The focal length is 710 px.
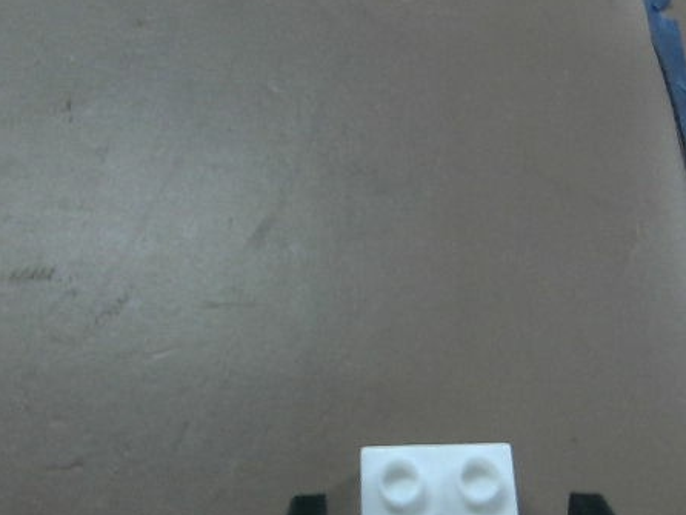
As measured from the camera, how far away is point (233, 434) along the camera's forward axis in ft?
0.549

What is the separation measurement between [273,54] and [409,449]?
0.441ft

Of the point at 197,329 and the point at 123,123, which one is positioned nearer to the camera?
the point at 197,329

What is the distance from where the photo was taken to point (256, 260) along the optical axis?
189 mm

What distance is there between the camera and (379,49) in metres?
0.225

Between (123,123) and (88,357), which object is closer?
(88,357)

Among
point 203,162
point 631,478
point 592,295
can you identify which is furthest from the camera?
point 203,162

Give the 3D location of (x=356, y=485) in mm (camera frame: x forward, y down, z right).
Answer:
(161, 52, 3)

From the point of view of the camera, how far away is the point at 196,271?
18.8 cm

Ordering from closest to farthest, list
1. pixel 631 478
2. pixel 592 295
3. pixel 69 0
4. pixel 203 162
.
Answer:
pixel 631 478, pixel 592 295, pixel 203 162, pixel 69 0

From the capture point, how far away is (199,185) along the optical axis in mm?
201

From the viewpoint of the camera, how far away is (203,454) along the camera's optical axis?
0.165 meters

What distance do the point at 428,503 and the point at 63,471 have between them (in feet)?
0.273

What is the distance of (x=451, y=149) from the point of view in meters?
0.207

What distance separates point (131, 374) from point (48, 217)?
0.052 m

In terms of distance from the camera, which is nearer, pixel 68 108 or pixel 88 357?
pixel 88 357

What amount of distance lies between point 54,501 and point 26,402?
2.5cm

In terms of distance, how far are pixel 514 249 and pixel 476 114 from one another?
1.86 inches

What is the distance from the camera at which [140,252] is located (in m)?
0.191

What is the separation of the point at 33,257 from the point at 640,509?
0.162 metres

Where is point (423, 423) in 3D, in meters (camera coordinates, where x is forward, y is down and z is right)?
(0.168, 0.040, 0.019)

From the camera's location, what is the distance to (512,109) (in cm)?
21.4

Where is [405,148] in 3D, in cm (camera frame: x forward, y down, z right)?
(20.7, -3.2, 1.8)
